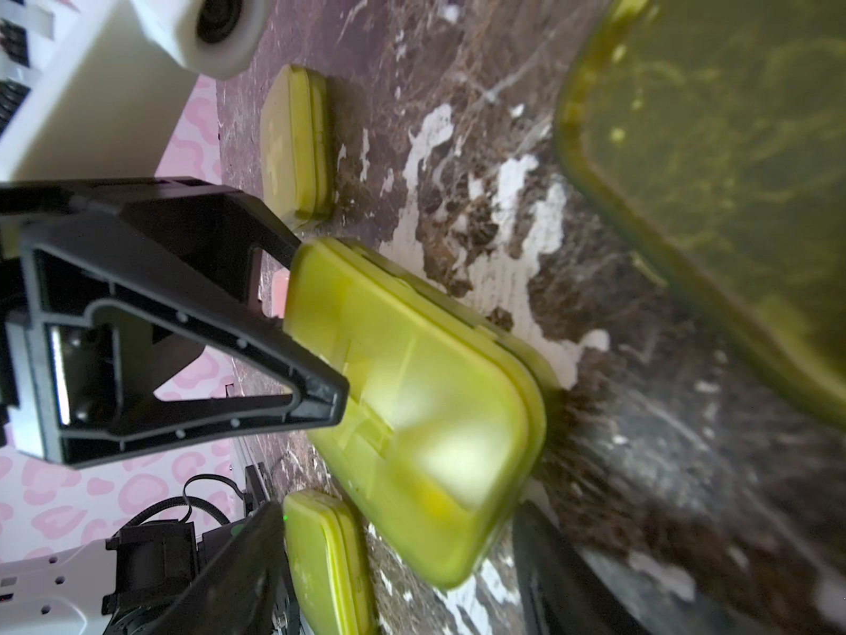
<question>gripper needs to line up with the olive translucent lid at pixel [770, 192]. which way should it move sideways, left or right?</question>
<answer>right</answer>
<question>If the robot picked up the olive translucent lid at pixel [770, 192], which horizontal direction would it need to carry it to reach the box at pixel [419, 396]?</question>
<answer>left</answer>
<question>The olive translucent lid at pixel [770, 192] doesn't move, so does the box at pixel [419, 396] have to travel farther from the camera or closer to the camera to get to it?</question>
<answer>closer</answer>
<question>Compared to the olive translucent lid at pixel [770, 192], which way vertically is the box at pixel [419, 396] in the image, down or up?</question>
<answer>down</answer>
